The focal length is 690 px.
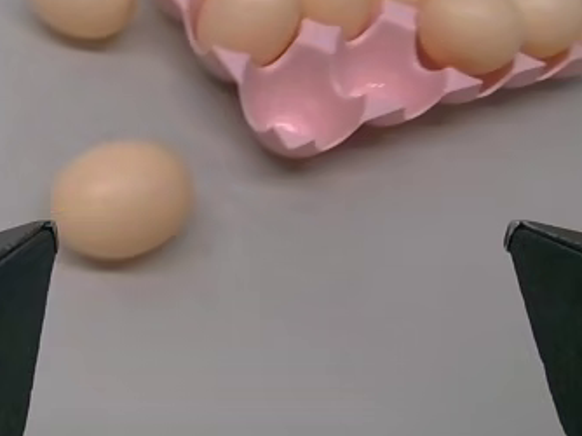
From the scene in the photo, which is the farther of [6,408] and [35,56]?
[35,56]

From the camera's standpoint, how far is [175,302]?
221 mm

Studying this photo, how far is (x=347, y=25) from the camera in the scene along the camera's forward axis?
0.294 m

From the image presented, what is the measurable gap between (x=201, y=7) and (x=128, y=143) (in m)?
0.100

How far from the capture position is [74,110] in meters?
0.260

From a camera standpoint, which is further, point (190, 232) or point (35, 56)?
point (35, 56)

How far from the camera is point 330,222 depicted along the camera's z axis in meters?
0.265

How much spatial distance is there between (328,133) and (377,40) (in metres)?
0.058

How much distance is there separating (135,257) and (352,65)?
0.132 metres

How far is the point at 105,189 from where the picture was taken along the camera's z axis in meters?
0.199

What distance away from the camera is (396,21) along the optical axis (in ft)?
0.992

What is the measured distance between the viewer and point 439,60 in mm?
304

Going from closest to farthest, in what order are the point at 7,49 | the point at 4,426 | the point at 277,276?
the point at 4,426
the point at 277,276
the point at 7,49

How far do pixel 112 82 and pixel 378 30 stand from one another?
0.117 m

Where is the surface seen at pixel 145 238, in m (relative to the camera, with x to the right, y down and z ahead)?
(-0.046, 0.006, 0.215)

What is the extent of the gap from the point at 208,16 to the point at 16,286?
0.673ft

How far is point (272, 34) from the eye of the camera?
27.1 cm

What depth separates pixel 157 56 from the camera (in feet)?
0.970

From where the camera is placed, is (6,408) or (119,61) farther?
(119,61)

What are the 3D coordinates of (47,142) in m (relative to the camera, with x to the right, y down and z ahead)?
(-0.090, -0.028, 0.246)

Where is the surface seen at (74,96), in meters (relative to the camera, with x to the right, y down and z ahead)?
(-0.086, -0.048, 0.265)

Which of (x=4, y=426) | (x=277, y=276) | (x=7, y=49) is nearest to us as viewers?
(x=4, y=426)

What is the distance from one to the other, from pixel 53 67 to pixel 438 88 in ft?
0.523
